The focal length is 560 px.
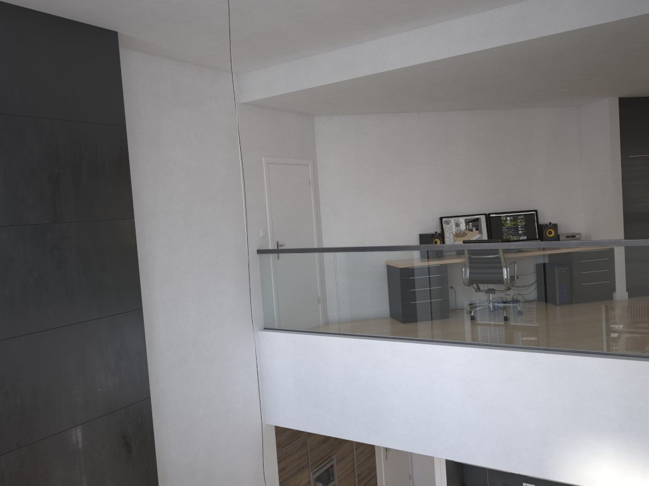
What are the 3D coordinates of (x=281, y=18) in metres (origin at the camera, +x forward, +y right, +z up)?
(4.38, -0.33, 1.76)

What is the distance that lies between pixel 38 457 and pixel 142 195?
7.30ft

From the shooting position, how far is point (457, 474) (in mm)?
7399

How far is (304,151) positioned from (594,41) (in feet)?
11.5

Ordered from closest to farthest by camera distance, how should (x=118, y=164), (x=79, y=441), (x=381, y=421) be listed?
(x=79, y=441) → (x=118, y=164) → (x=381, y=421)

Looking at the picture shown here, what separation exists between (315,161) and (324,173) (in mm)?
189

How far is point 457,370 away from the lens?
16.3ft

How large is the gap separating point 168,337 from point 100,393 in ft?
3.34

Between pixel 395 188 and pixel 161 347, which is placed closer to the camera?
pixel 161 347

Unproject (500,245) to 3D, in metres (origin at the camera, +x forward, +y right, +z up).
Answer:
(4.74, 1.48, -0.02)

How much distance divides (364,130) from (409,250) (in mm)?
2671

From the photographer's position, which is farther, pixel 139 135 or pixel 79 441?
pixel 139 135

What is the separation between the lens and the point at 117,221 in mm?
4382

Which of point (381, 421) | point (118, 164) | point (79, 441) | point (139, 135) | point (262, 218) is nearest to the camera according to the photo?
point (79, 441)

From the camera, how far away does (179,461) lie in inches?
206

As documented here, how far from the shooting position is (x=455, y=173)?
765 centimetres

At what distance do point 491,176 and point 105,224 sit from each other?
533cm

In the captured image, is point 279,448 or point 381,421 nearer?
point 381,421

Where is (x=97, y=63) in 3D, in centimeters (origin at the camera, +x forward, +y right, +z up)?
(428, -172, 137)

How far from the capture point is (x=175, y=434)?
17.1 ft

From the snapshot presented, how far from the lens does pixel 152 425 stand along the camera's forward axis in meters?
4.60

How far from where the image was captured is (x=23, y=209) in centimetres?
378

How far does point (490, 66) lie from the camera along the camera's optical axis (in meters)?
5.21
